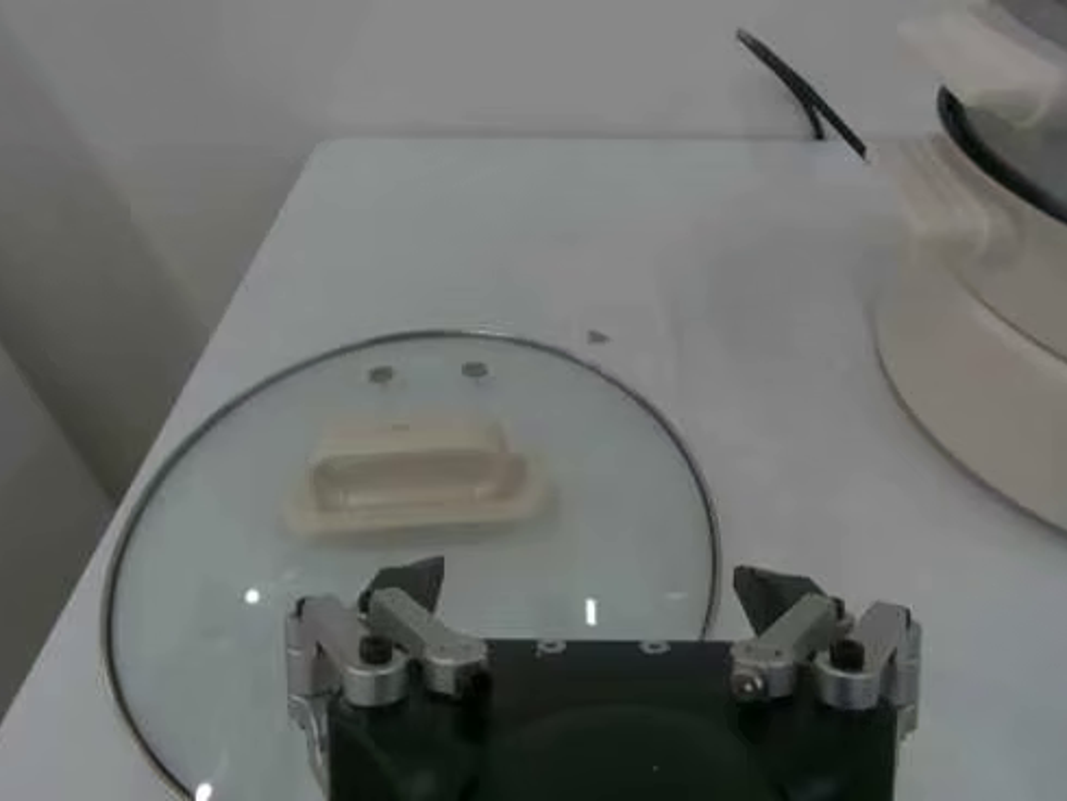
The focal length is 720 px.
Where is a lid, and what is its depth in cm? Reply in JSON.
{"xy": [434, 442], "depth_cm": 31.5}
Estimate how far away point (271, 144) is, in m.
0.64
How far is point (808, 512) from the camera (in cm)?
36.1
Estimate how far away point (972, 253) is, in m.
0.32
